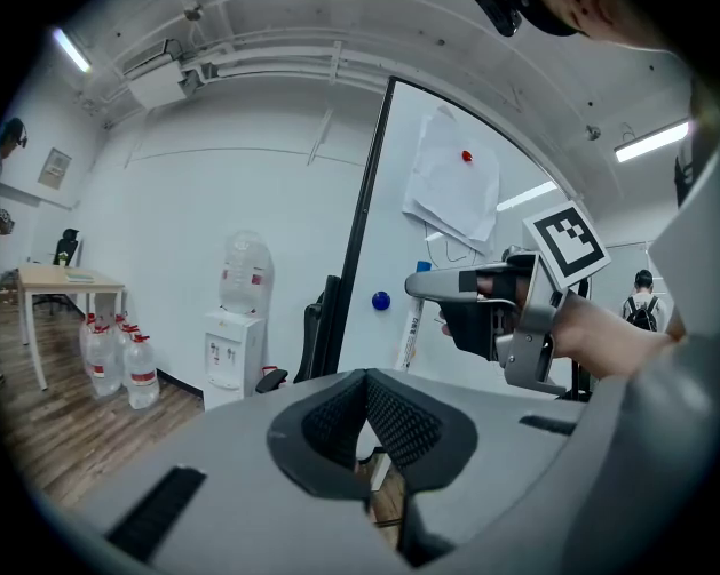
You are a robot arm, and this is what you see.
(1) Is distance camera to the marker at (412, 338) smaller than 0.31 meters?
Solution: Yes.
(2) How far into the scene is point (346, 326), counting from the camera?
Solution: Approx. 0.261 meters.
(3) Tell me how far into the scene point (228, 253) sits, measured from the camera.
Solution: Approx. 0.856 meters.
